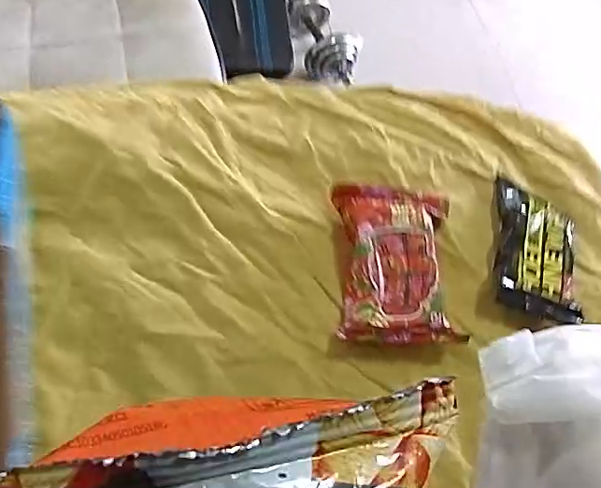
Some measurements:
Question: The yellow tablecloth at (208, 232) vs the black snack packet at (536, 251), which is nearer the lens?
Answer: yellow tablecloth

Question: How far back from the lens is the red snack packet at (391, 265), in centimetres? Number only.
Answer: 36.2

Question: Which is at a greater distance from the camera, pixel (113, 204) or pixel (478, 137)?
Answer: pixel (478, 137)

